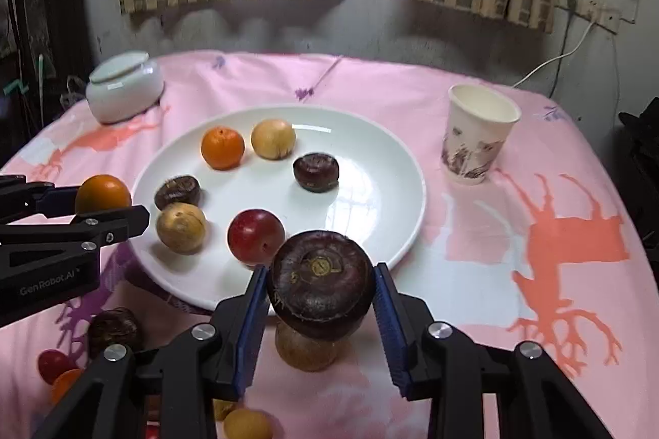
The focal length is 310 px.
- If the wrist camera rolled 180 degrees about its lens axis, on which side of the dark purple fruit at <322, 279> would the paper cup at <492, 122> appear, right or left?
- left
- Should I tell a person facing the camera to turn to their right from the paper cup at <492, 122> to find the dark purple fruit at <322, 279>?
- yes
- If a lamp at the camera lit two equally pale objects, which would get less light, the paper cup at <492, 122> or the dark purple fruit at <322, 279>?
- the paper cup
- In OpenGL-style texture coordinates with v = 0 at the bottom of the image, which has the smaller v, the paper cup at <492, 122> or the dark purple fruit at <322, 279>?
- the dark purple fruit
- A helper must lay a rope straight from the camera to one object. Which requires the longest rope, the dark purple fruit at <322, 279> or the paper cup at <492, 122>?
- the paper cup
